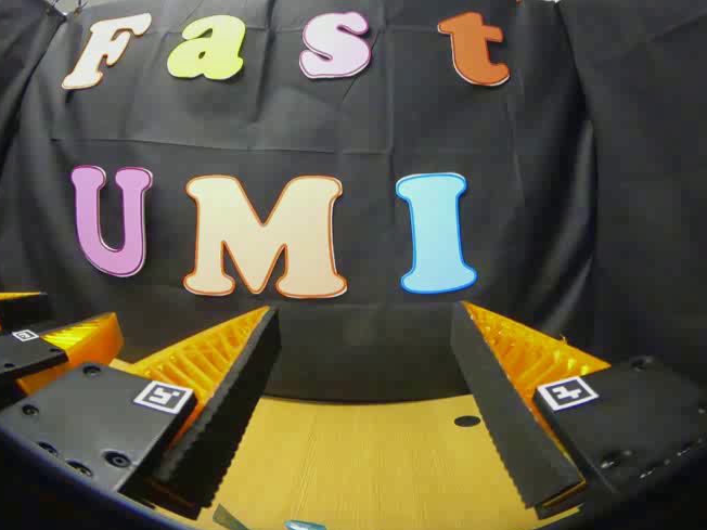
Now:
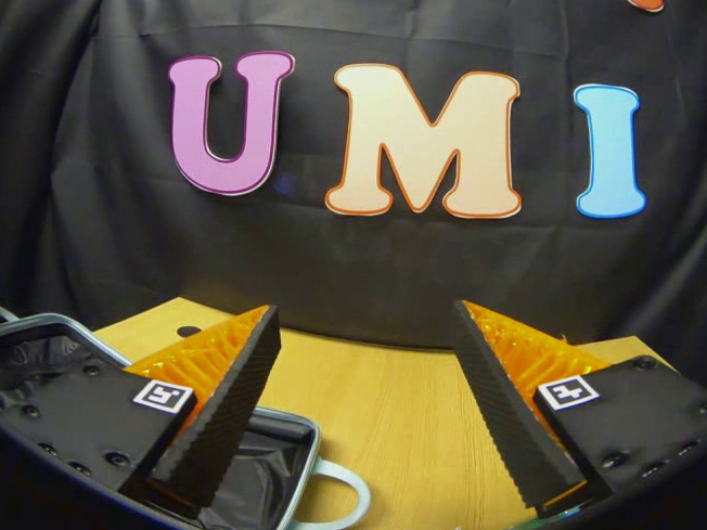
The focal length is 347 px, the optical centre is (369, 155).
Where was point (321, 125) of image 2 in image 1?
[178, 225]
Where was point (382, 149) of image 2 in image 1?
[223, 245]
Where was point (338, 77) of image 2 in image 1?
[189, 188]
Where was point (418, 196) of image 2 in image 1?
[254, 281]
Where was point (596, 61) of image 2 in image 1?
[424, 149]
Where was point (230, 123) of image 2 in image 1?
[114, 221]
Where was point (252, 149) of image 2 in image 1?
[130, 243]
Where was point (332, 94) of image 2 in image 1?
[186, 201]
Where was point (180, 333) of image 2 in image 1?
hidden
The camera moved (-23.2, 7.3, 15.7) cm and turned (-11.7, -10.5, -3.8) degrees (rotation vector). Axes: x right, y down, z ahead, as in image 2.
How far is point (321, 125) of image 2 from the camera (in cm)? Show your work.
Same point in image 1: (178, 225)
Lens distortion: too large to triangulate
Depth by eye: about 67.4 cm
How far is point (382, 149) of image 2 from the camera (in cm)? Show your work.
Same point in image 1: (223, 245)
Lens distortion: too large to triangulate
Depth by eye: about 66.4 cm
